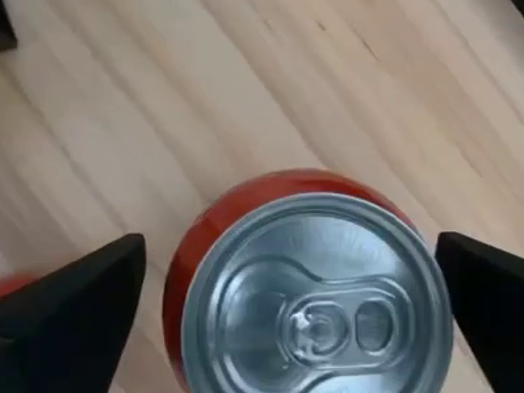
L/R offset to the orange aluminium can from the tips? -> right 0.6 cm
